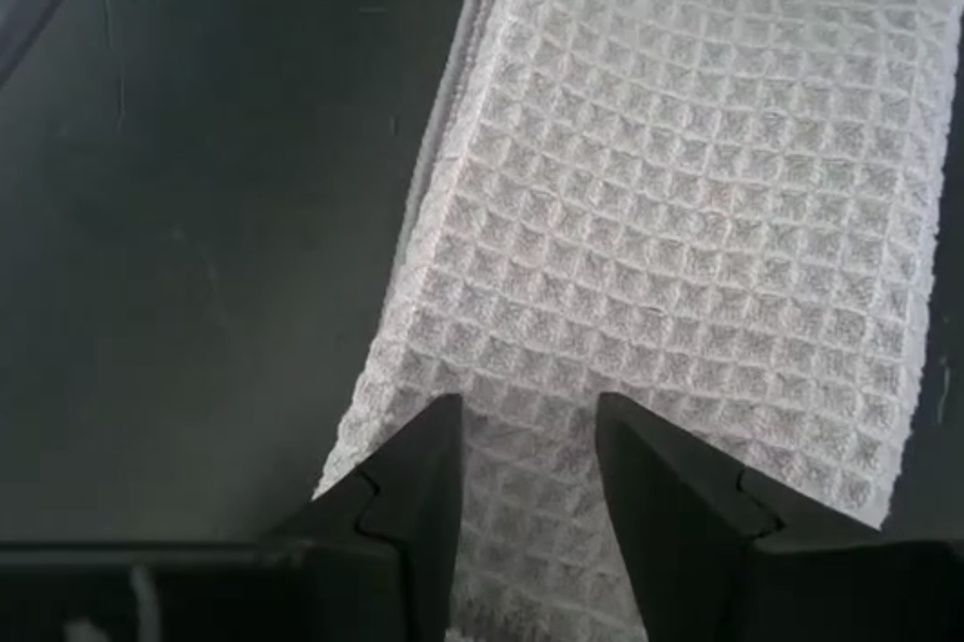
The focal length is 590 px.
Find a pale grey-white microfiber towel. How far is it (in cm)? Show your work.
Pixel: (674, 227)
Opposite edges: (393, 277), (924, 337)
Size in pixels = √((924 - 393)² + (337 - 277)²) = 534 px
Real size ≈ 10.4 cm
Depth = focal length × real size / size in pixels = 590 × 10.4 / 534 = 11.5 cm
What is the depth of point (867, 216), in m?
0.116
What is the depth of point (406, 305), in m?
0.113
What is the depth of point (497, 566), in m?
0.113
